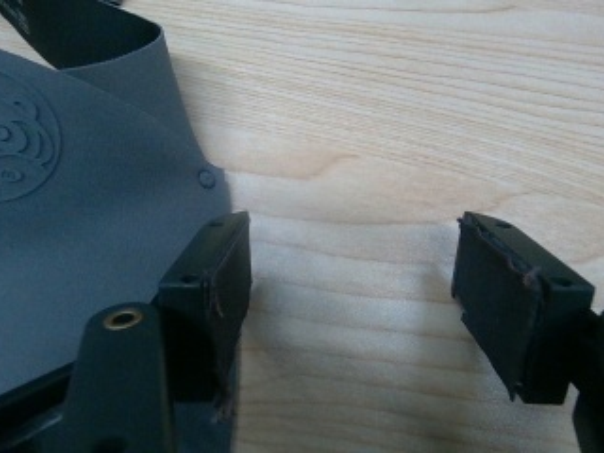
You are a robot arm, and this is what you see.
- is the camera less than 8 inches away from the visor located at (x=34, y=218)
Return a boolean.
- True
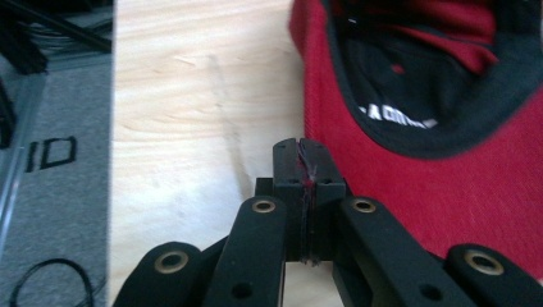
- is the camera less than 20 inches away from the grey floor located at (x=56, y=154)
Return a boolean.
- False
